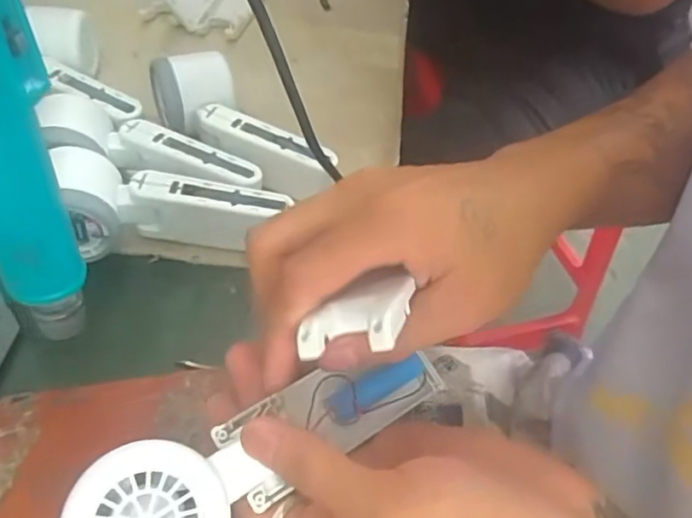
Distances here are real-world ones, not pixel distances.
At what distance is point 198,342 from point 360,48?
33.7cm

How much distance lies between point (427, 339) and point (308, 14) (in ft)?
1.505

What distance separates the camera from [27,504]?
10.76 inches

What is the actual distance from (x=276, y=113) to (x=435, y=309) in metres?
0.355

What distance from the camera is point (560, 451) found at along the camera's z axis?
460 mm

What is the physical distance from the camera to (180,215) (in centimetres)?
39.9

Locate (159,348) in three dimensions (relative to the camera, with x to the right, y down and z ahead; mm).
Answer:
(-109, 53, 368)

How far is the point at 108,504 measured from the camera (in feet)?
0.718

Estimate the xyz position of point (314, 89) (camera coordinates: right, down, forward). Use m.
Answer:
(-0.028, -0.148, 0.549)

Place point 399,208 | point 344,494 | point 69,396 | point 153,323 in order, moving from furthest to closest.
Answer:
point 153,323 → point 69,396 → point 399,208 → point 344,494

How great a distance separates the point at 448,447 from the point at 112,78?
0.449 metres

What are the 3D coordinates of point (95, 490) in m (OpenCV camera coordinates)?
(-0.088, 0.081, 0.221)

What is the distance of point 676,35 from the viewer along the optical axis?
27.26 inches

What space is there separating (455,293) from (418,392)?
6.2 centimetres

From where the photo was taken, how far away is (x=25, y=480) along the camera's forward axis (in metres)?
0.280

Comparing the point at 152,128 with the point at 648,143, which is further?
the point at 152,128

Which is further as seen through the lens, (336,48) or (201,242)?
(336,48)

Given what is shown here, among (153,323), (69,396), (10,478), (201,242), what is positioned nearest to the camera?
(10,478)

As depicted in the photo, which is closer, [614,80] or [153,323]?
[153,323]

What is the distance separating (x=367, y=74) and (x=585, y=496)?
420 millimetres

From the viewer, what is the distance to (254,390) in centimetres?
27.7

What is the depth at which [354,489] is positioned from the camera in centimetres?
22.0

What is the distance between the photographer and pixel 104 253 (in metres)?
0.405
